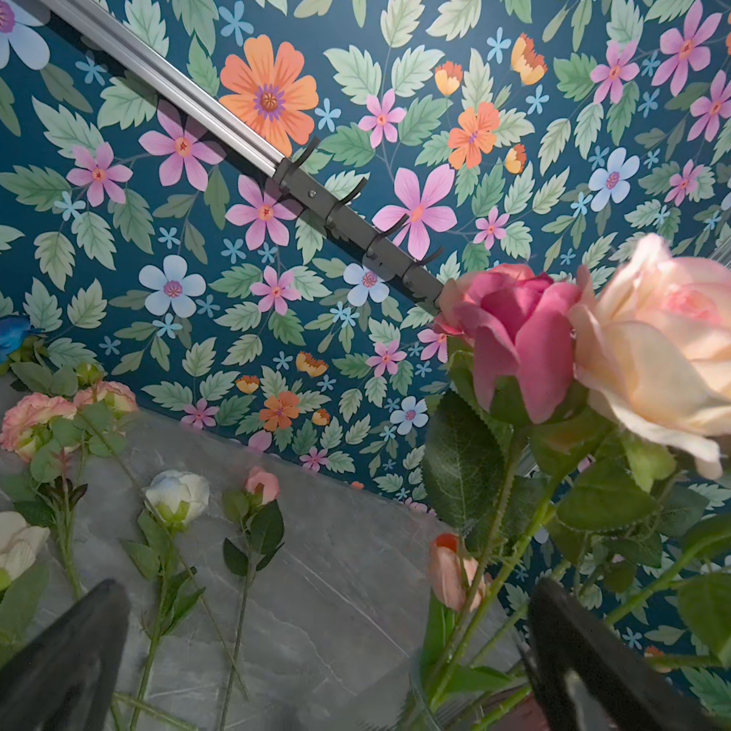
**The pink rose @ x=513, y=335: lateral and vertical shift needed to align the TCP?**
Right by 0.068 m, up by 0.029 m

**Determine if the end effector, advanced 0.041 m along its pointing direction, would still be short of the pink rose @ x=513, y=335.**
Yes

